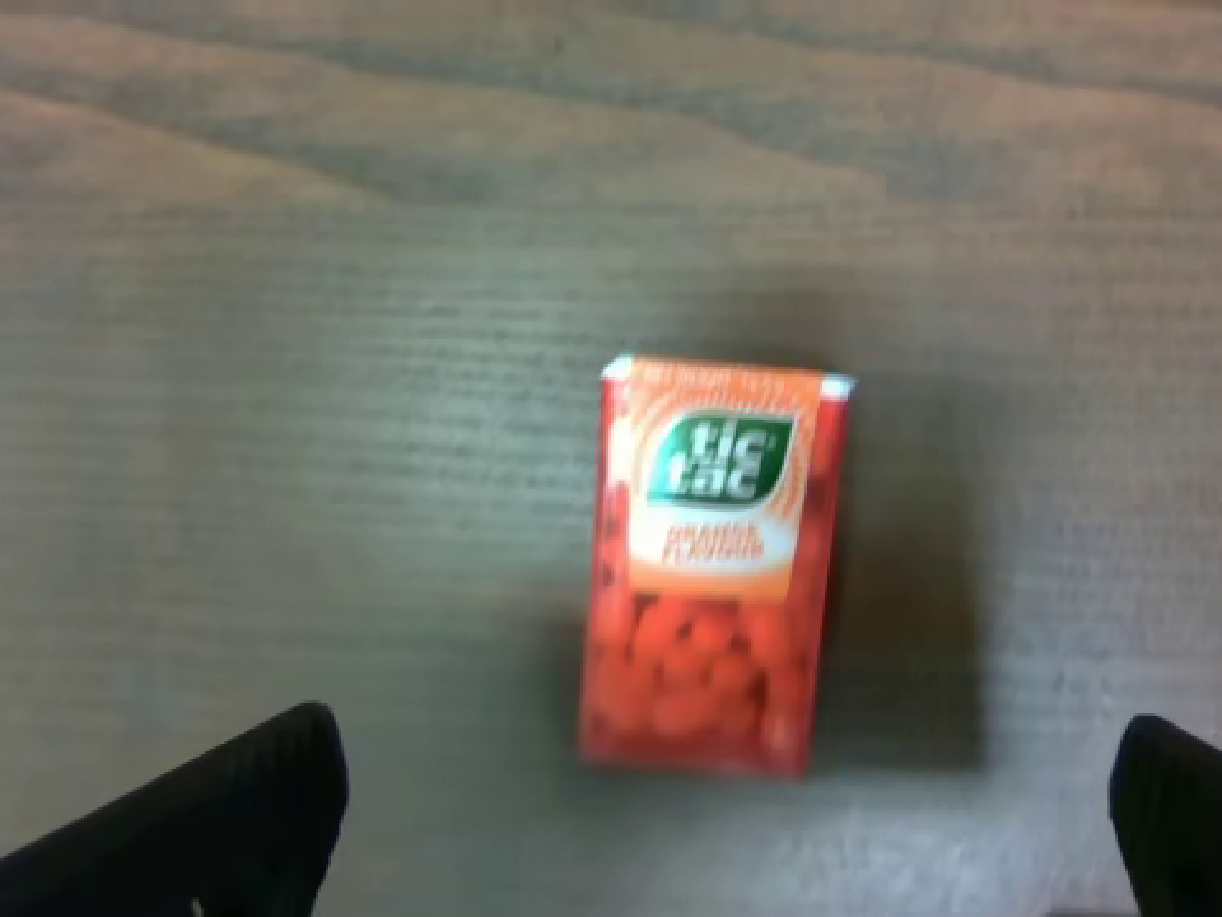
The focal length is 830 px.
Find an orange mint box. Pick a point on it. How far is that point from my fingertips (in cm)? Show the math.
Where the fingertips would meet: pixel (712, 766), depth ≈ 9.6 cm
Orange mint box: pixel (719, 449), depth ≈ 11.9 cm
Ahead = object depth - fingertip depth = 11.9 - 9.6 = 2.3 cm
Right of the fingertips ≈ 0.1 cm
Down from the fingertips ≈ -3.7 cm
Straight-line distance = sqrt(ahead^2 + right^2 + down^2) = sqrt(2.3^2 + 0.1^2 + (-3.7)^2) = 4.4 cm
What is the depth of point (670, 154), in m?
0.139
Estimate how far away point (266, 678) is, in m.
0.143
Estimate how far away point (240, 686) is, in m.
0.143
